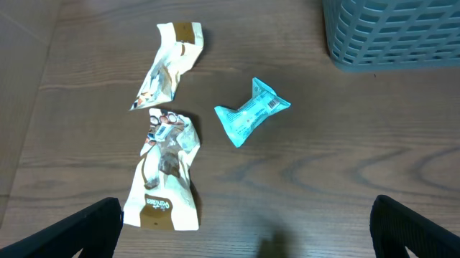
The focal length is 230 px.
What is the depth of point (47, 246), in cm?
6.0
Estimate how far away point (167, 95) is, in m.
0.477
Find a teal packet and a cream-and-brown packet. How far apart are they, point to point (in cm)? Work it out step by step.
Teal packet: pixel (240, 120), depth ~ 42.0 cm
Cream-and-brown packet: pixel (160, 208), depth ~ 40.8 cm
Offset in the image plane ~ 20.9 cm
Depth offset = 42.0 - 40.8 = 1.2 cm
Total distance = sqrt(offset in the image plane**2 + depth offset**2) = sqrt(20.9**2 + 1.2**2) = 20.9 cm
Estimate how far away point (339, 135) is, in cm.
41.7
